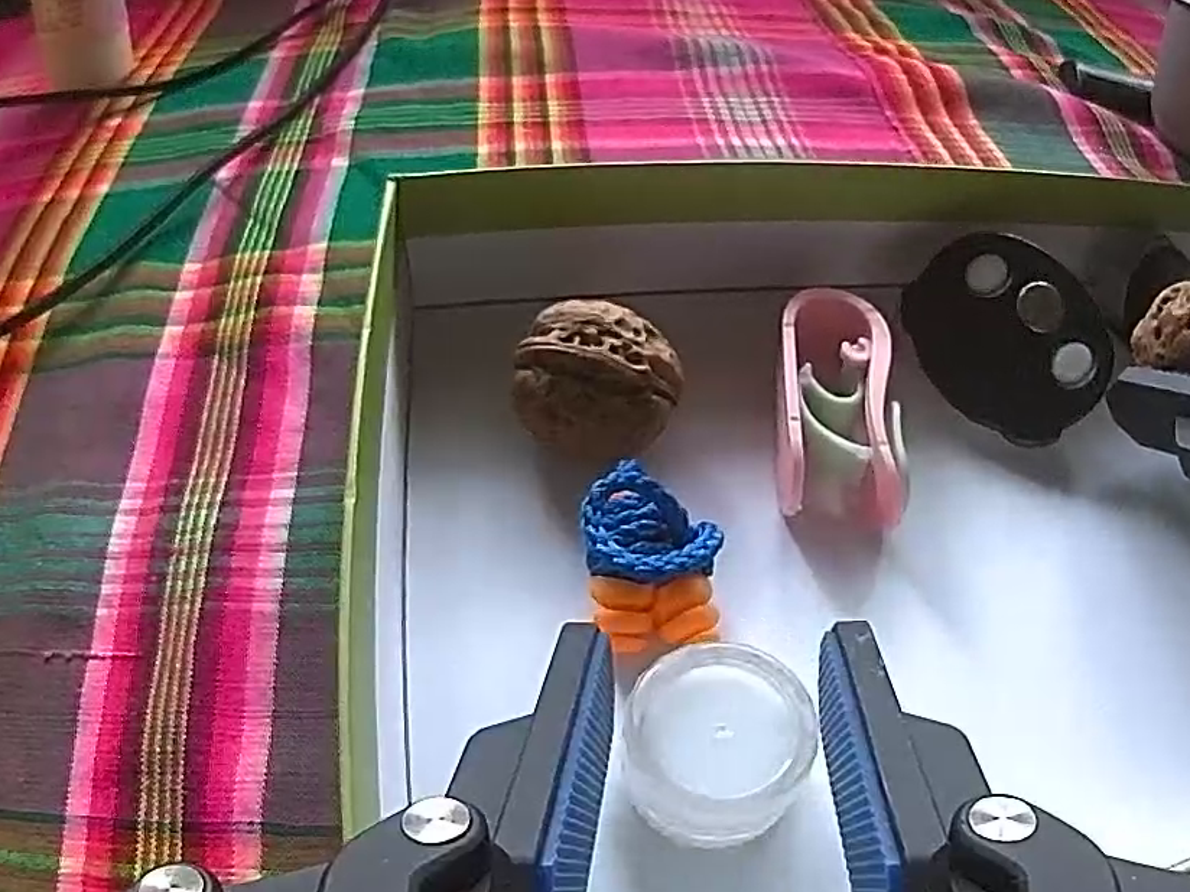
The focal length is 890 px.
Question: If the hand sits mid-frame, which side of it, left or right, has more room to spare because of the pink clip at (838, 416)?
Answer: Left.

Question: If the pink clip were nudged slightly to the right from the camera's view, would the pink clip and the walnut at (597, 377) end up closer together or further apart?
Answer: Further apart.

